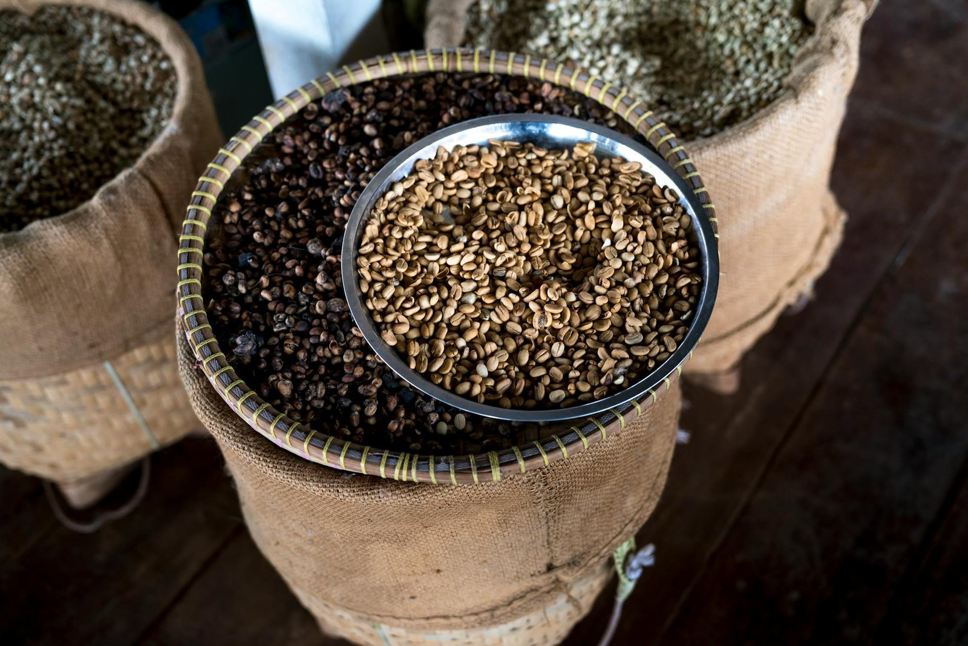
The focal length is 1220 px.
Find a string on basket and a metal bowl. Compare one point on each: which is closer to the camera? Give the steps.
String on basket: at (132, 406), depth ≈ 122.2 cm
Metal bowl: at (556, 140), depth ≈ 105.5 cm
Compare the depths: 105.5 < 122.2
Answer: metal bowl
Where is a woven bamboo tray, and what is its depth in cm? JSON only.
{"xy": [379, 455], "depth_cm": 89.2}
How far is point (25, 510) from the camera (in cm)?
139.6
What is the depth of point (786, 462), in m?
1.404
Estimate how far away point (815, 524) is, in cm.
135.5
